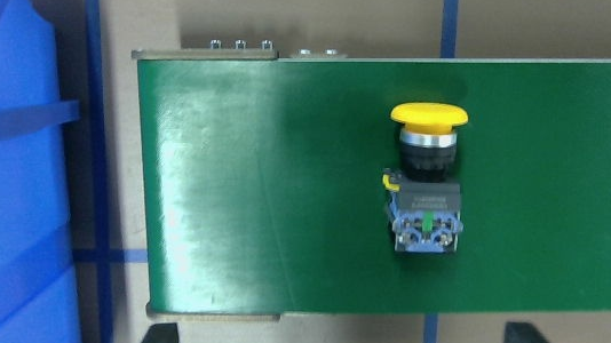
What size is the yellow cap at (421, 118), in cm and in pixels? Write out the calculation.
True span ≈ 4.3 cm
Endpoints: (390, 116), (467, 121)
Span in pixels = √((467 − 390)² + (121 − 116)²) = 77 px
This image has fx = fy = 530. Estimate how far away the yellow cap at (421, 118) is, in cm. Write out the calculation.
Depth = focal length × true span / span in pixels = 530 × 4.3 / 77 = 29.6 cm
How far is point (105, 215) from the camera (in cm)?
38.2
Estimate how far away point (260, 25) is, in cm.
36.0
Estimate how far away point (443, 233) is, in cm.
29.6
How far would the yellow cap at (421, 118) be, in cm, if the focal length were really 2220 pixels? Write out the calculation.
Depth = focal length × true span / span in pixels = 2220 × 4.3 / 77 = 124.0 cm
